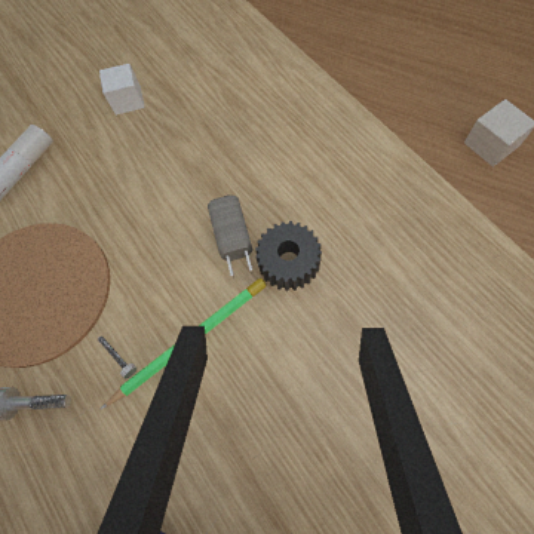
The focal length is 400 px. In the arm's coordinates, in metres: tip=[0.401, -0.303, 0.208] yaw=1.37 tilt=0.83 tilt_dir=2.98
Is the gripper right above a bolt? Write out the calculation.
Bolt: at (126, 368)
Spot straight below the gripper: (291, 380)
Error right in the picture: about -0.101 m
Error up in the picture: about 0.006 m
Picture right, in the arm's axes = (cos(yaw), sin(yaw)) = (cos(1.37), sin(1.37)) = (0.199, 0.980)
Picture up, in the arm's axes = (-sin(yaw), cos(yaw)) = (-0.980, 0.199)
Move = error right * picture right + error up * picture up = -0.101 * (0.199, 0.980) + 0.006 * (-0.980, 0.199) = (-0.026, -0.098) m
Goal = tip + move = (0.401, -0.303) + (-0.026, -0.098) = (0.375, -0.401) m
Distance to move = sqrt((-0.026)^2 + (-0.098)^2) = 0.101 m
Lined up (within 0.02 m)? 0.101 >= 0.02, so no
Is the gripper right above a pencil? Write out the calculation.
Pencil: at (163, 356)
Spot straight below the gripper: (291, 380)
Error right in the picture: about -0.079 m
Error up in the picture: about 0.013 m
Picture right, in the arm's axes = (cos(yaw), sin(yaw)) = (cos(1.37), sin(1.37)) = (0.199, 0.980)
Picture up, in the arm's axes = (-sin(yaw), cos(yaw)) = (-0.980, 0.199)
Move = error right * picture right + error up * picture up = -0.079 * (0.199, 0.980) + 0.013 * (-0.980, 0.199) = (-0.028, -0.075) m
Goal = tip + move = (0.401, -0.303) + (-0.028, -0.075) = (0.373, -0.378) m
Distance to move = sqrt((-0.028)^2 + (-0.075)^2) = 0.080 m
Lined up (within 0.02 m)? 0.080 >= 0.02, so no
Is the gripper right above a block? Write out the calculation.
Block: at (499, 132)
Spot straight below the gripper: (291, 380)
Error right in the picture: about 0.146 m
Error up in the picture: about 0.167 m
Picture right, in the arm's axes = (cos(yaw), sin(yaw)) = (cos(1.37), sin(1.37)) = (0.199, 0.980)
Picture up, in the arm's axes = (-sin(yaw), cos(yaw)) = (-0.980, 0.199)
Move = error right * picture right + error up * picture up = 0.146 * (0.199, 0.980) + 0.167 * (-0.980, 0.199) = (-0.135, 0.176) m
Goal = tip + move = (0.401, -0.303) + (-0.135, 0.176) = (0.266, -0.127) m
Distance to move = sqrt((-0.135)^2 + 0.176^2) = 0.222 m
Lined up (within 0.02 m)? 0.222 >= 0.02, so no
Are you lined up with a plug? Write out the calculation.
Plug: at (230, 229)
Spot straight below the gripper: (291, 380)
Error right in the picture: about -0.041 m
Error up in the picture: about 0.095 m
Picture right, in the arm's axes = (cos(yaw), sin(yaw)) = (cos(1.37), sin(1.37)) = (0.199, 0.980)
Picture up, in the arm's axes = (-sin(yaw), cos(yaw)) = (-0.980, 0.199)
Move = error right * picture right + error up * picture up = -0.041 * (0.199, 0.980) + 0.095 * (-0.980, 0.199) = (-0.101, -0.021) m
Goal = tip + move = (0.401, -0.303) + (-0.101, -0.021) = (0.300, -0.324) m
Distance to move = sqrt((-0.101)^2 + (-0.021)^2) = 0.103 m
Lined up (within 0.02 m)? 0.103 >= 0.02, so no
